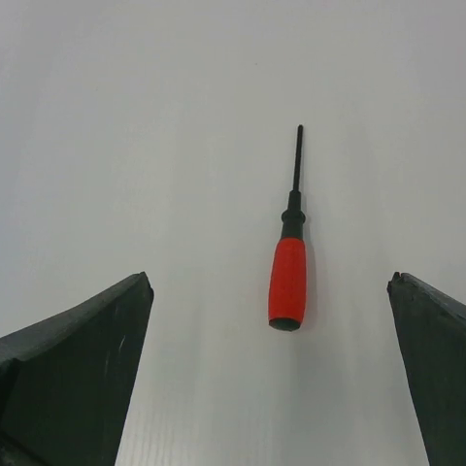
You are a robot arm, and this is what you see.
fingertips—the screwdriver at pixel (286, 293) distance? Approx. 10.2 centimetres
